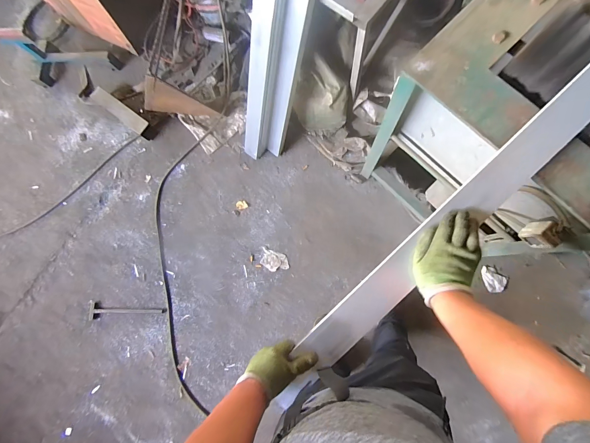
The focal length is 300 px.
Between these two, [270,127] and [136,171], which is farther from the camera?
[136,171]

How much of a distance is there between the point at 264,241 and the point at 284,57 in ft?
2.474

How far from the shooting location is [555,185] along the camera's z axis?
0.634 meters

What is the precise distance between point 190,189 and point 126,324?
0.703 m

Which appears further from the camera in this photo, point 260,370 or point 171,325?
point 171,325

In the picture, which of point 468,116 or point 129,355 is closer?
point 468,116

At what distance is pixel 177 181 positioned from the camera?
1427 mm

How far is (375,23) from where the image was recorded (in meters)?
0.915

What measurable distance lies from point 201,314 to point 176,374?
276 millimetres

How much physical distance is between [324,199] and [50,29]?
61.81 inches

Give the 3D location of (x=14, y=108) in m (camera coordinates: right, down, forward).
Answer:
(-1.318, -0.529, 1.410)

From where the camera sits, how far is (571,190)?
62.5cm

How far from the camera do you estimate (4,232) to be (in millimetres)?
1435

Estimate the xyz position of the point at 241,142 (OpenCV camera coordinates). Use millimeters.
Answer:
(-255, -377, 1440)

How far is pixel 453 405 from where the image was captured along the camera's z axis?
3.907 feet

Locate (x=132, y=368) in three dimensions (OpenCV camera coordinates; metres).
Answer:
(-0.753, 0.678, 1.390)

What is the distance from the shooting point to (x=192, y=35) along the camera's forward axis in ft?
4.777

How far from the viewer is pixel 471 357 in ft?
1.398

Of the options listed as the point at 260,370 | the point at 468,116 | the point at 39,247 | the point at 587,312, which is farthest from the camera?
the point at 39,247

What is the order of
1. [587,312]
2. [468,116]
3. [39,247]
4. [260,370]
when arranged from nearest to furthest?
[260,370]
[468,116]
[587,312]
[39,247]

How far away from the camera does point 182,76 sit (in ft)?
4.808

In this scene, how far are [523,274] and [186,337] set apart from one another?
147.5 cm

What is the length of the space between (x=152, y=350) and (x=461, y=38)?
158.8cm
